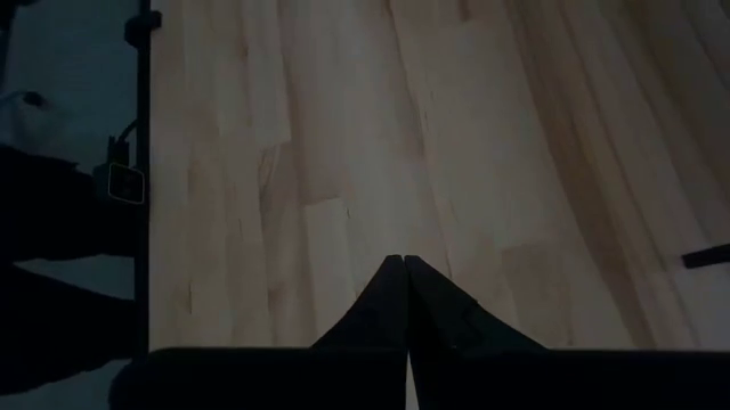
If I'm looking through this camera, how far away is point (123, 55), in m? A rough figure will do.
Point (123, 55) sits about 0.52 metres away.
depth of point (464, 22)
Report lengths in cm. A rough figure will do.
Roughly 39 centimetres.
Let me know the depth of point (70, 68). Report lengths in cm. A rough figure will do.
Its depth is about 191 centimetres.
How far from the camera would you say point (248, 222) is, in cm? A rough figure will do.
Estimated at 40 centimetres.
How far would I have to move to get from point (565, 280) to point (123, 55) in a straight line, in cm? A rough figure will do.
approx 62 centimetres
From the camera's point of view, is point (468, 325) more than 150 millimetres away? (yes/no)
no
